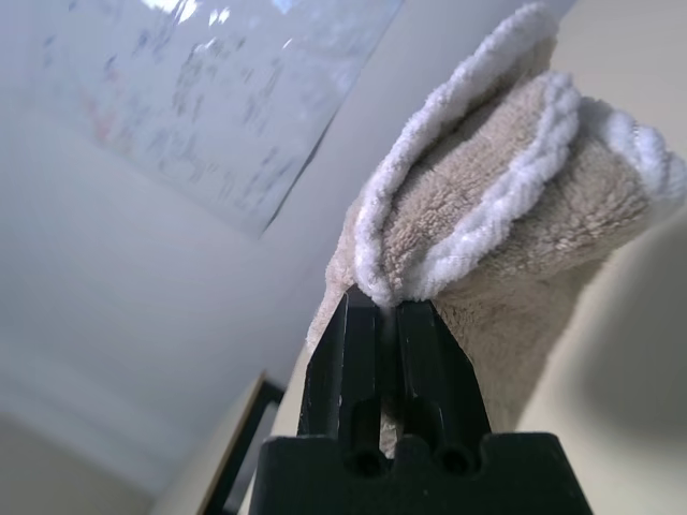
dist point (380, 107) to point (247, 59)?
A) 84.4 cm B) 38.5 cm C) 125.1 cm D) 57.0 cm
B

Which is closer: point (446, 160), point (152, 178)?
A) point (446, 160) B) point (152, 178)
A

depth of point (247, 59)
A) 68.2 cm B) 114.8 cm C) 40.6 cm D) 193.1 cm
B

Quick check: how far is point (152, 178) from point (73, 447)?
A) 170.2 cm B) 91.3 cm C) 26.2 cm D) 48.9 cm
A

